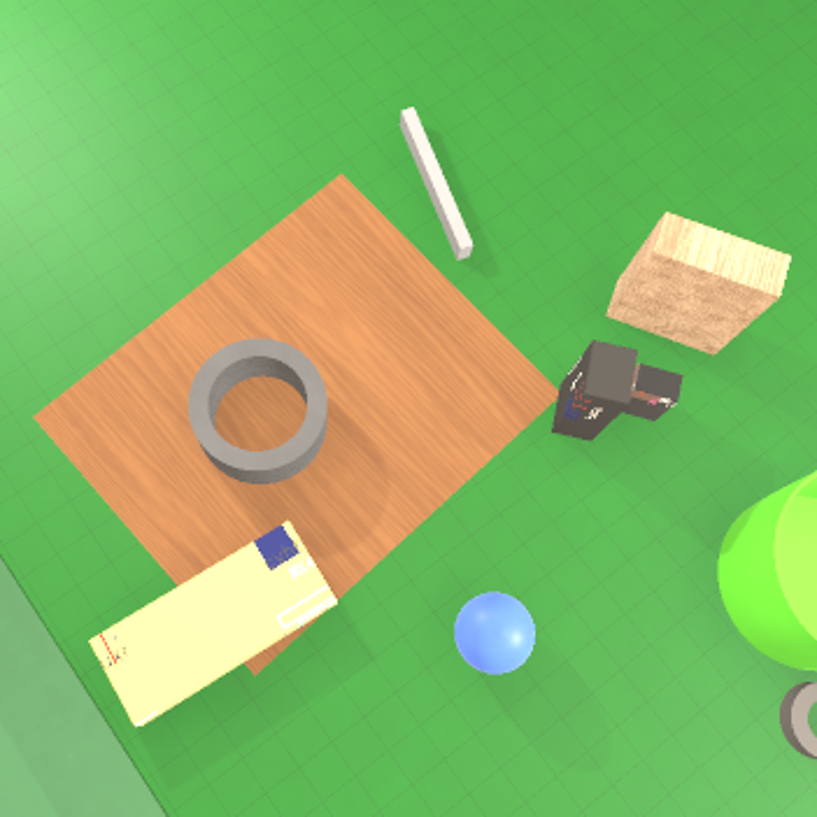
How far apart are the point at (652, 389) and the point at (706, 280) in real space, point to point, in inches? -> 3.6
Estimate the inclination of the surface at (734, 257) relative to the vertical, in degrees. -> 90
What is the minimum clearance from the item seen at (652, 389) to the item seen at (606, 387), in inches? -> 0.5
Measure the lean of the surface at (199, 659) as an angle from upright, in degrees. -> 90
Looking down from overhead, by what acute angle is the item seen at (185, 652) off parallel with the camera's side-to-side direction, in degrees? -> 33
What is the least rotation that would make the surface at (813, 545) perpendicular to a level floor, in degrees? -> 90
